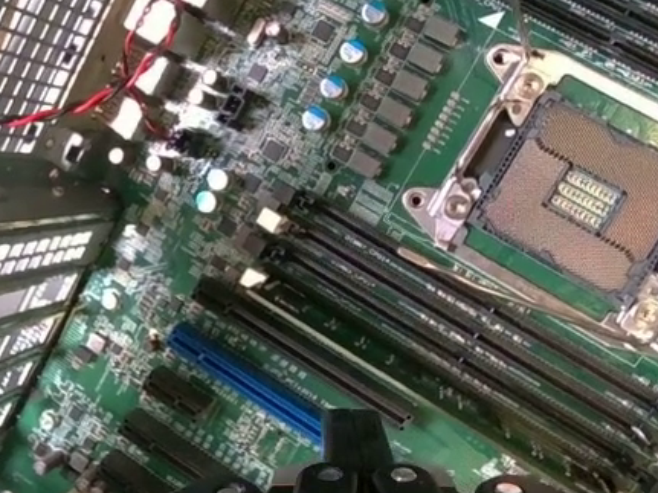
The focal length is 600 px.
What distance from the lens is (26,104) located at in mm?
179

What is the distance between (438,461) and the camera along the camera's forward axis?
220mm

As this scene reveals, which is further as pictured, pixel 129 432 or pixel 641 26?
pixel 129 432

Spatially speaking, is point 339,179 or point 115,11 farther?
point 339,179

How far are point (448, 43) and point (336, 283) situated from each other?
90 mm

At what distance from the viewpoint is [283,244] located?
213 mm

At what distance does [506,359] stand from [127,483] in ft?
0.488

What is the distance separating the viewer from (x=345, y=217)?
8.33 inches

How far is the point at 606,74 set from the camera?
198 mm

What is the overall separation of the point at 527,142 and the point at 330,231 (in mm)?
74

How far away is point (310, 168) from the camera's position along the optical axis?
21.7 cm

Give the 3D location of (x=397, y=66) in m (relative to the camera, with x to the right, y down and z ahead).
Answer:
(0.024, -0.063, 0.207)

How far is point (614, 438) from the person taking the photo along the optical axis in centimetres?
20.4

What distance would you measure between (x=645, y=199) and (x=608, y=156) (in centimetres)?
1.8

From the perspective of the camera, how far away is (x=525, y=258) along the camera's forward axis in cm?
20.8

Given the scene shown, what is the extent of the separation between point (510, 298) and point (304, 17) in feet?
0.402

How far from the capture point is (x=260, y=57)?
216mm

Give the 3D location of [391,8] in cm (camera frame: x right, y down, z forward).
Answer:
(2.2, -8.4, 20.6)

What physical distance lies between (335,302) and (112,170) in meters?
0.101

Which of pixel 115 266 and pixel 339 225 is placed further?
pixel 115 266

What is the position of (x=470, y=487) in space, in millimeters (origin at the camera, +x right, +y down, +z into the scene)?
(50, 85, 218)
